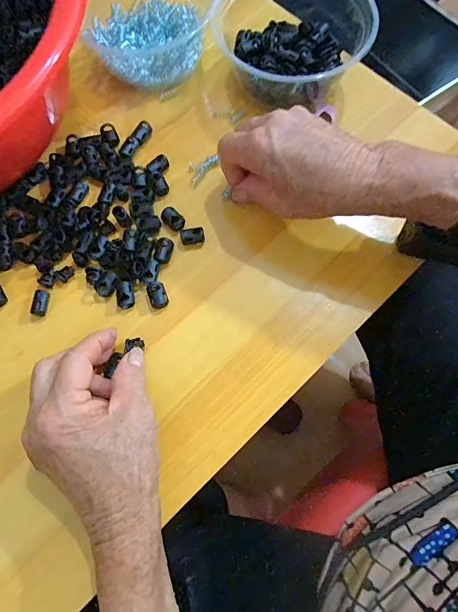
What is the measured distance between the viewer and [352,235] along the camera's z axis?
33.8cm

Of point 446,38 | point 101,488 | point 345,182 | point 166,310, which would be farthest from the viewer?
point 446,38

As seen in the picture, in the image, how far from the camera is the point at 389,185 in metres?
0.255

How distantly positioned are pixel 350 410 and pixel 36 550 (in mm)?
627

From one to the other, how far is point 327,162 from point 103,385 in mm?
219

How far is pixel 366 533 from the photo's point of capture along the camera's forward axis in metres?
0.322

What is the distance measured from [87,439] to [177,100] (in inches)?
12.24

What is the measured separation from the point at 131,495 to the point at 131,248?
7.20 inches

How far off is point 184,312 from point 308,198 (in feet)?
0.415

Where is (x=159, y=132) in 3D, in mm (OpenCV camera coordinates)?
(-63, -158, 365)

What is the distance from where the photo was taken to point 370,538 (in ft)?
1.025

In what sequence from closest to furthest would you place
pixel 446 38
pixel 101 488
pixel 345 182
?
1. pixel 101 488
2. pixel 345 182
3. pixel 446 38

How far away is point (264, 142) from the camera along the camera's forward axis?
0.272 meters

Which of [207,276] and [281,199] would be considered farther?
[207,276]

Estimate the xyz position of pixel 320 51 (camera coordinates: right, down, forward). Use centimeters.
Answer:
(8.2, -22.7, 36.0)

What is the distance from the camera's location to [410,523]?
29.6cm

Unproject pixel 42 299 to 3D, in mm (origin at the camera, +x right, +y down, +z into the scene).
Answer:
(-148, -5, 319)

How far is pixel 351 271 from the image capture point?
1.070 feet

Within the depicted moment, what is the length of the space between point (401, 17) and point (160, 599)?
2.823 ft

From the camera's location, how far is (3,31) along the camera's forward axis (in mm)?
342

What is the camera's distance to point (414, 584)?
25.7 centimetres

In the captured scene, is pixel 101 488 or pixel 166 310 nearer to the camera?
pixel 101 488
